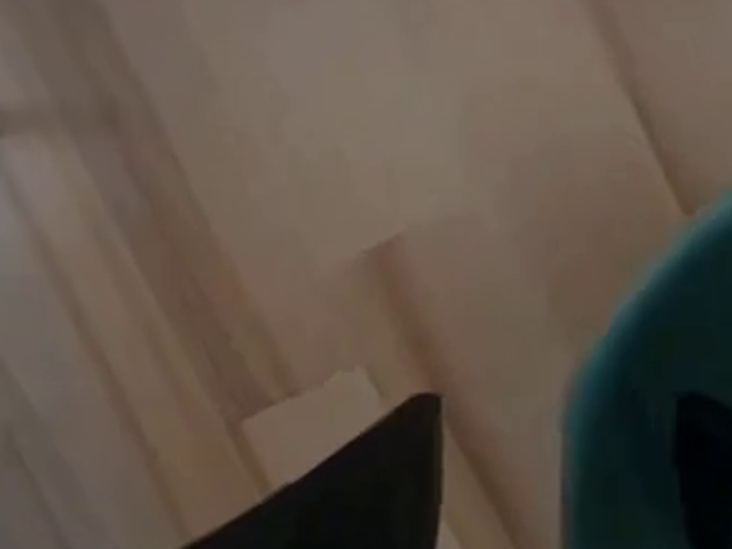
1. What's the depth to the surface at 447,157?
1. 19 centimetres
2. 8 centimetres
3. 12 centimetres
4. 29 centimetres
1. 19 centimetres
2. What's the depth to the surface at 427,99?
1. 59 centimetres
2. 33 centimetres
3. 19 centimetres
3. 19 centimetres
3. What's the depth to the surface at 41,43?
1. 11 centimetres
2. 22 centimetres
2. 22 centimetres
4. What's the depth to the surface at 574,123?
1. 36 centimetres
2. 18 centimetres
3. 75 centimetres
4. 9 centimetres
2. 18 centimetres
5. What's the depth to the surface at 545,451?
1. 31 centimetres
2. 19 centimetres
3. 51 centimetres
2. 19 centimetres
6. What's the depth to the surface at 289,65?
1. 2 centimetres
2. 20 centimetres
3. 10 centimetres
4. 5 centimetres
2. 20 centimetres
